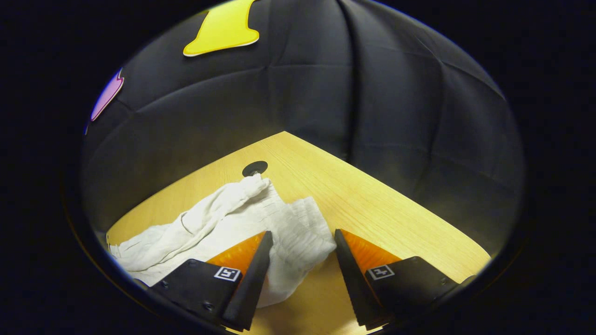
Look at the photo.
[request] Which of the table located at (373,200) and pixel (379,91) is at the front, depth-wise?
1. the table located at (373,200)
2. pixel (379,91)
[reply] 1.
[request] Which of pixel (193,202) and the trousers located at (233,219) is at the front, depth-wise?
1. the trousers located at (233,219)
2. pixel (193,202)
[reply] 1.
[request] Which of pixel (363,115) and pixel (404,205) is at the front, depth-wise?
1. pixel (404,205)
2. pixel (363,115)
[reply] 1.
